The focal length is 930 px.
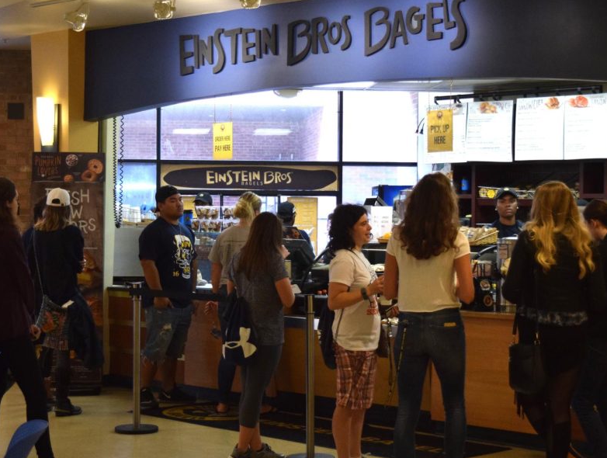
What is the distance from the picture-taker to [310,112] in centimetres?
1210

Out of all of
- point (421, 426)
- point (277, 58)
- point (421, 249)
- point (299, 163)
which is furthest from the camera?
point (299, 163)

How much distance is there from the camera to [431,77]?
6.57 metres

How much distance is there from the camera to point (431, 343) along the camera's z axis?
4.09m

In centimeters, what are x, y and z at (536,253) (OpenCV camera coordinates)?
(104, 11, 414)

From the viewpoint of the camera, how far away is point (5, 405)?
713cm

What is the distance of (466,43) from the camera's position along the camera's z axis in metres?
6.43

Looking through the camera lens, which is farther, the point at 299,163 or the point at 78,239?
the point at 299,163

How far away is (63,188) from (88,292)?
0.90 m

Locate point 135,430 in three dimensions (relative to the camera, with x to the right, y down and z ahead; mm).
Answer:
(-1094, 1311, 6020)

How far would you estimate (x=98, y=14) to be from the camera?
25.7ft

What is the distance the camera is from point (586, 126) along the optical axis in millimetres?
8325

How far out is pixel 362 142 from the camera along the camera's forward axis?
12087 mm

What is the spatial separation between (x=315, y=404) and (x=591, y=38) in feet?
10.3

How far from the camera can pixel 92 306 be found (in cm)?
781

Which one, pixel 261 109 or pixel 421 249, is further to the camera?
pixel 261 109

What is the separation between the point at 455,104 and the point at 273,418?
13.2ft

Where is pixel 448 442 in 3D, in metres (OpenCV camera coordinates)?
(0.66, 0.97, 4.23)

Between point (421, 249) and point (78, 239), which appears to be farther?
point (78, 239)

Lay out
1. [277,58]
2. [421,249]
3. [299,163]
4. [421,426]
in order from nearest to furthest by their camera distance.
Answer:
[421,249] < [421,426] < [277,58] < [299,163]

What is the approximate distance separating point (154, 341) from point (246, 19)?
2698 millimetres

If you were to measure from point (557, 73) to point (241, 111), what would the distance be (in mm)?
6462

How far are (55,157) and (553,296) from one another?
16.3 ft
